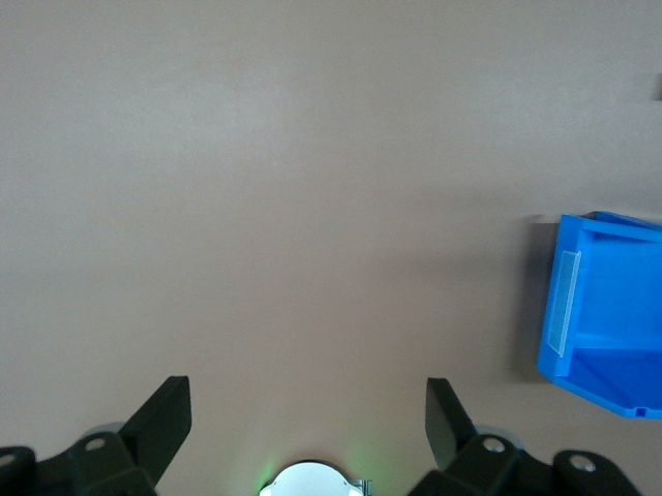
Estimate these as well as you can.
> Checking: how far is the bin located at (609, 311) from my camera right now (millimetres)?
approximately 613 millimetres
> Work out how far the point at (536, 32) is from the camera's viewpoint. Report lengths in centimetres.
approximately 52.9 centimetres
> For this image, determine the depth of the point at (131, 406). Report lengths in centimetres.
approximately 70.4 centimetres
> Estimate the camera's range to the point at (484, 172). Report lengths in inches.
approximately 22.7 inches
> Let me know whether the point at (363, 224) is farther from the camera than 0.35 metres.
yes
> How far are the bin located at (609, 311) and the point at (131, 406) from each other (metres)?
approximately 0.809 metres
